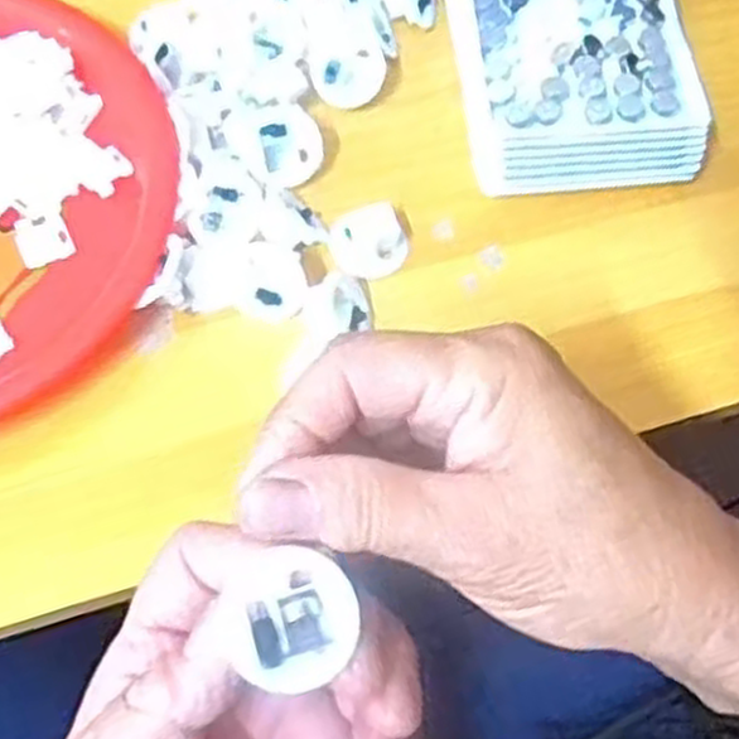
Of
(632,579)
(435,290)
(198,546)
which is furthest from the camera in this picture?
(435,290)

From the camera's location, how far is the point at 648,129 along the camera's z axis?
0.397 m

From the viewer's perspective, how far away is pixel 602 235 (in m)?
0.418

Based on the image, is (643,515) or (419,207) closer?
(643,515)

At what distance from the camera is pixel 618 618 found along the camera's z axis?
0.227 m

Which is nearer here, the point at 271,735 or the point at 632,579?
the point at 632,579

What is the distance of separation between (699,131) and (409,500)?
247 millimetres

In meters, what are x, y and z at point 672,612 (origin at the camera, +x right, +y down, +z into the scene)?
(0.073, 0.058, 0.226)

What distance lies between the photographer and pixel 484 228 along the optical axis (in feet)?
1.366

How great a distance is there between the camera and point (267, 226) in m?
0.401

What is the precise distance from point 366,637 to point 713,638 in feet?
0.278

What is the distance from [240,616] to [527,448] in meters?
0.078

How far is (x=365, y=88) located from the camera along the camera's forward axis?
1.447 ft

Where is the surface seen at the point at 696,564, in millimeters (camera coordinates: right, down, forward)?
(79, 47, 228)

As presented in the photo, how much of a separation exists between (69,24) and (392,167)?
15.7cm

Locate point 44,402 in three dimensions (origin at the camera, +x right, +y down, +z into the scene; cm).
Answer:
(-12.6, 1.3, 38.6)

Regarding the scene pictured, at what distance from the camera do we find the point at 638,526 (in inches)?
8.80

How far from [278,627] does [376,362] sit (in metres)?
0.067

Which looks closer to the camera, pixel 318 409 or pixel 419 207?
pixel 318 409

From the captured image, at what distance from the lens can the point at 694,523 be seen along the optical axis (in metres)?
0.233

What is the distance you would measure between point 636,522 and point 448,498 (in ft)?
0.147

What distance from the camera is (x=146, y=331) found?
15.65 inches

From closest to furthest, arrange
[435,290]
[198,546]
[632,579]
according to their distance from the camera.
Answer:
[632,579]
[198,546]
[435,290]
